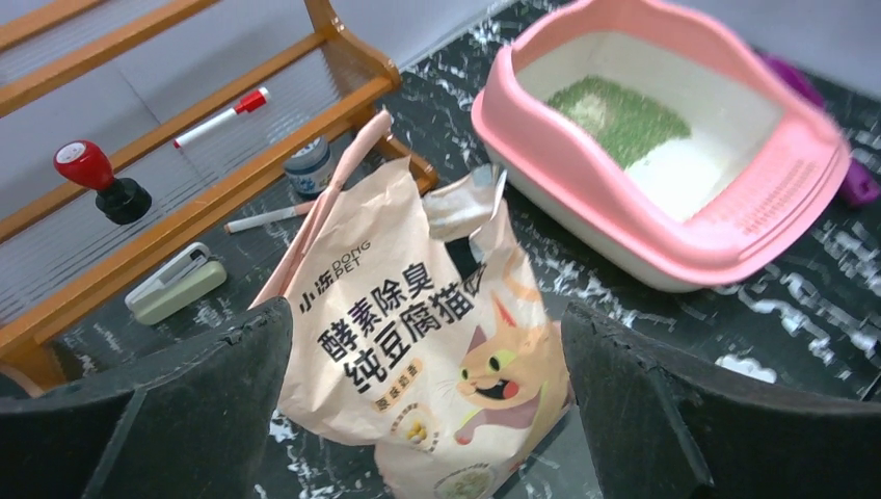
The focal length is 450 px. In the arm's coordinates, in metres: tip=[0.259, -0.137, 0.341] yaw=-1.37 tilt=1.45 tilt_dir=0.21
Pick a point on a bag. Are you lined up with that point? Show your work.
Bag: pixel (426, 374)
Going straight down, the gripper lands at: (453, 434)
Gap right in the image ≈ -0.018 m
Gap up in the image ≈ 0.039 m
Image right, in the arm's axes = (cos(yaw), sin(yaw)) = (cos(-1.37), sin(-1.37)) = (0.199, -0.980)
Image up, in the arm's axes = (-sin(yaw), cos(yaw)) = (0.980, 0.199)
Move = gap right × image right + gap up × image up = -0.018 × (0.199, -0.980) + 0.039 × (0.980, 0.199) = (0.035, 0.025) m
Target = tip + move = (0.259, -0.137) + (0.035, 0.025) = (0.294, -0.112) m
Length of the move = √(0.035² + 0.025²) = 0.043 m
Lined up (within 0.02 m)? 0.043 ≥ 0.02, so no
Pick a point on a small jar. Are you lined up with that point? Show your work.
Small jar: pixel (310, 166)
Going straight down, the gripper lands at: (453, 434)
Gap right in the image ≈ -0.169 m
Gap up in the image ≈ 0.321 m
Image right, in the arm's axes = (cos(yaw), sin(yaw)) = (cos(-1.37), sin(-1.37)) = (0.199, -0.980)
Image up, in the arm's axes = (-sin(yaw), cos(yaw)) = (0.980, 0.199)
Move = gap right × image right + gap up × image up = -0.169 × (0.199, -0.980) + 0.321 × (0.980, 0.199) = (0.281, 0.229) m
Target = tip + move = (0.259, -0.137) + (0.281, 0.229) = (0.540, 0.092) m
Length of the move = √(0.281² + 0.229²) = 0.362 m
Lined up (within 0.02 m)? 0.362 ≥ 0.02, so no
